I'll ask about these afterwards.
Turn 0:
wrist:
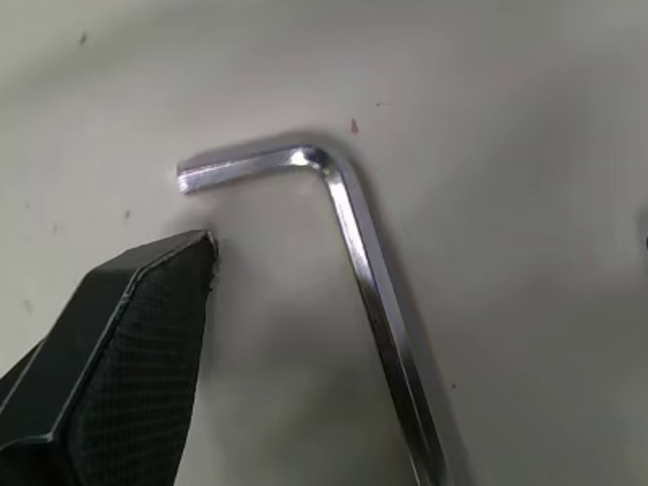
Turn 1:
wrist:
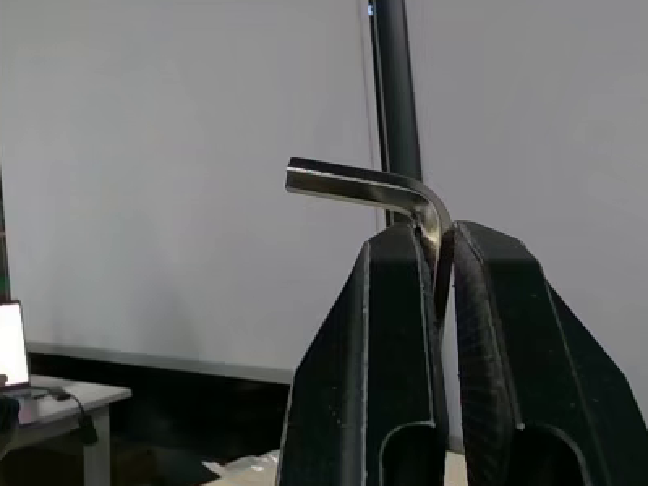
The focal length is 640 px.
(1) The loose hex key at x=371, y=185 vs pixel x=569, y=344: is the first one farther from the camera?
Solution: yes
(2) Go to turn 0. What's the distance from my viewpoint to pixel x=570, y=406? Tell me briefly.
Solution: It's 10.2 cm away.
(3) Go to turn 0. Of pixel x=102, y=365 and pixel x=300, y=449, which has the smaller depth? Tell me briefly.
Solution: It looks like pixel x=102, y=365 is nearer.
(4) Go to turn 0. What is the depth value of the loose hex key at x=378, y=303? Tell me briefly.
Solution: Its depth is about 10.6 cm.
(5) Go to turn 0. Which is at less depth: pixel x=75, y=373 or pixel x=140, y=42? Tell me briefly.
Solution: Pixel x=75, y=373 is closer.
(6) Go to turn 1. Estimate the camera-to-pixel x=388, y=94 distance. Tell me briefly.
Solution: The camera is 89.8 cm from pixel x=388, y=94.
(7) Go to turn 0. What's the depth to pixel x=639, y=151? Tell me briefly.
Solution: About 11.1 cm.
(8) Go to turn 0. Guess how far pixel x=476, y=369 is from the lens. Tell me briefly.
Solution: I'd estimate 10.4 cm.
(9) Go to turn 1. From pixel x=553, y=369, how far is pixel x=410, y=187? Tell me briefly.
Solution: Around 4.4 cm.
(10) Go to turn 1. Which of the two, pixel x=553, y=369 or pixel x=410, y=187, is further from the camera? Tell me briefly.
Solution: Looks like pixel x=410, y=187.
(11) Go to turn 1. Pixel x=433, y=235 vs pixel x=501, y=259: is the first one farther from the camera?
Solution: yes
